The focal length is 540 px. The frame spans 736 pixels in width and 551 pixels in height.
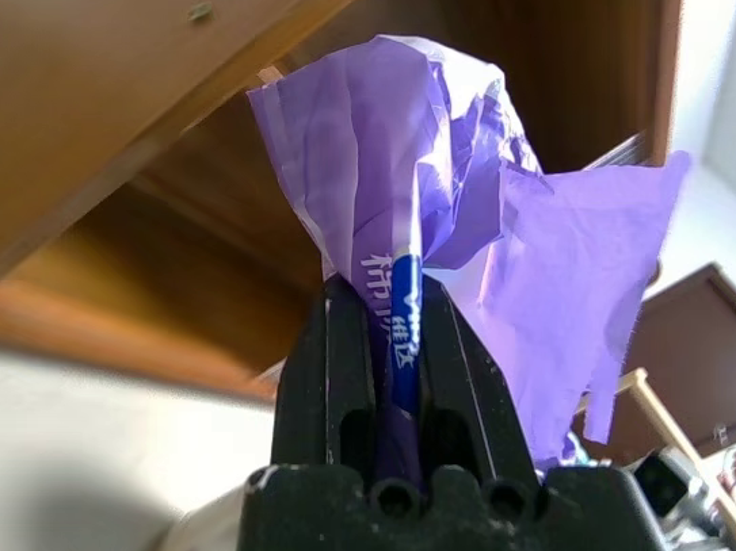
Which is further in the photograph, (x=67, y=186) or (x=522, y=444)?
(x=67, y=186)

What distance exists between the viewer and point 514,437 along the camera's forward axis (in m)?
0.07

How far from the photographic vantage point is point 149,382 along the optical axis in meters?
0.28

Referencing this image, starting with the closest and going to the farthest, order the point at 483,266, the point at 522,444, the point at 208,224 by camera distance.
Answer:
the point at 522,444
the point at 483,266
the point at 208,224

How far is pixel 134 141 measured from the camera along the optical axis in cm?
16.5

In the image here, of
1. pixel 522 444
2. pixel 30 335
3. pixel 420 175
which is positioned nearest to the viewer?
pixel 522 444

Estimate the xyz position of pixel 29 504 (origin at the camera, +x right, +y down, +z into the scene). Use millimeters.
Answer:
(-122, 83, 186)

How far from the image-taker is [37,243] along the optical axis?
0.594 ft

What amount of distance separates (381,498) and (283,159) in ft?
0.25

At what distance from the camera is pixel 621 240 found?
0.16 metres

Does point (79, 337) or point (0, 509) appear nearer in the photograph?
point (0, 509)

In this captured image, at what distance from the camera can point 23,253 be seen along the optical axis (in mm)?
183

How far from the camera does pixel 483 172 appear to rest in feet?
0.45

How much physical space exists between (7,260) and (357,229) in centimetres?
15.2

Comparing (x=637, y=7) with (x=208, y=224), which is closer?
(x=637, y=7)

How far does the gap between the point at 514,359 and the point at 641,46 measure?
0.19m

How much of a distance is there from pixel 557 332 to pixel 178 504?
198 mm

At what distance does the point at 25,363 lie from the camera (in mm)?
212

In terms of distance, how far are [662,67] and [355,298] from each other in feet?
0.76

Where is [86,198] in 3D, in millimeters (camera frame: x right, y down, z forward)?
(-95, -26, 173)

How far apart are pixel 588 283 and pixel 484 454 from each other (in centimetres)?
10.4

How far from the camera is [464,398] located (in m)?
0.07

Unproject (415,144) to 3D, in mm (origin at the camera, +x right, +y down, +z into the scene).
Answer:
(9, -25, 101)
